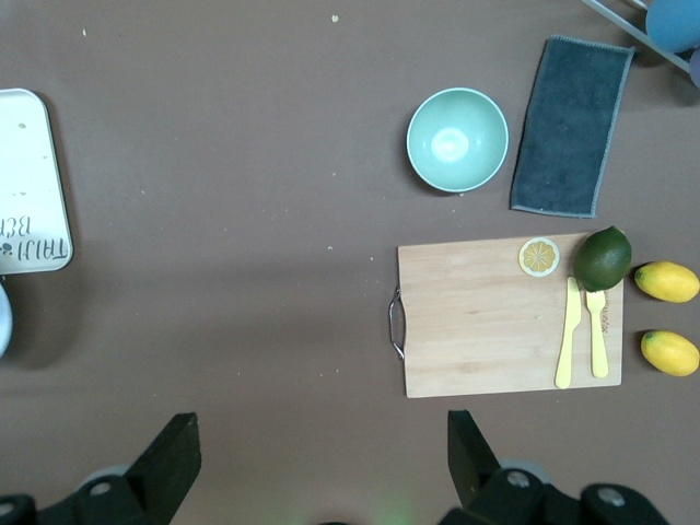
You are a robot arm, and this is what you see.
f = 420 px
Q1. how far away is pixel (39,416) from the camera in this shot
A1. 685 mm

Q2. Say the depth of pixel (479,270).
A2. 625 mm

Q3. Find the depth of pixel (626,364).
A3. 645 mm

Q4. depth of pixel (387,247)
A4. 630 mm

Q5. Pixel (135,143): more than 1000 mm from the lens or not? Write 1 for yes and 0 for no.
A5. 0

